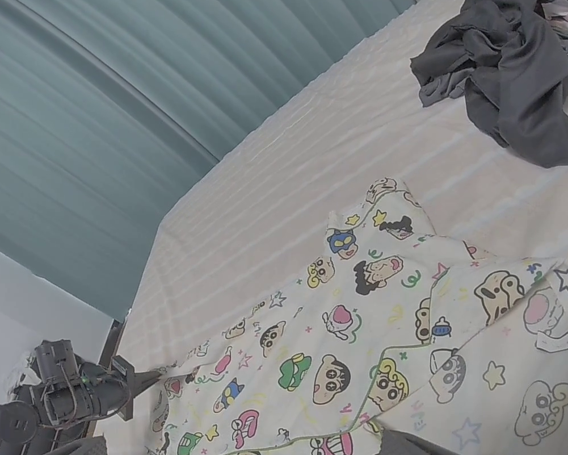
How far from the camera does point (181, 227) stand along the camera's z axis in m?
1.064

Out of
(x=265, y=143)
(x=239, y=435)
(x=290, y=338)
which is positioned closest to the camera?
(x=239, y=435)

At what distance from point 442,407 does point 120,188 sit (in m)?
1.826

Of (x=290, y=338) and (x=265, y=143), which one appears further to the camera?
(x=265, y=143)

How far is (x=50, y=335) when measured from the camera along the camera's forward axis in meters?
1.664

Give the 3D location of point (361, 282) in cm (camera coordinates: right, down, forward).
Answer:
(9.2, 6.1, 33.9)

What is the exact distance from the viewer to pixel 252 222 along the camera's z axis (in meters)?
0.666

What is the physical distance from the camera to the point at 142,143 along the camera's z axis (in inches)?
58.08

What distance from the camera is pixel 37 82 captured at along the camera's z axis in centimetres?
116.0

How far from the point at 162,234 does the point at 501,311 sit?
4.032ft

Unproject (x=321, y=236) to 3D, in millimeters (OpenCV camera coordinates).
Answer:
(59, 14, 465)

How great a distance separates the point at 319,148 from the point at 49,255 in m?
2.101

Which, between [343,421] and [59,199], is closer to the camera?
[343,421]

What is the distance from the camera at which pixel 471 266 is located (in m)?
0.250

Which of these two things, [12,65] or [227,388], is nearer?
[227,388]

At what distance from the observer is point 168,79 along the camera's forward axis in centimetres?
131.5

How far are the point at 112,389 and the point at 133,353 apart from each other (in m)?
0.358

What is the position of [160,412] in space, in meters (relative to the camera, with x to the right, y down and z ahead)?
(-0.207, 0.311, 0.406)

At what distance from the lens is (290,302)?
0.399m

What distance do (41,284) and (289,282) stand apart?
2367 mm

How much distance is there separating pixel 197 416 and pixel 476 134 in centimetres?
56.7

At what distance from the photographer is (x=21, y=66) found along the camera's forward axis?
42.88 inches

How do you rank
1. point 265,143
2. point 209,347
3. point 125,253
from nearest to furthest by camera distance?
1. point 209,347
2. point 265,143
3. point 125,253
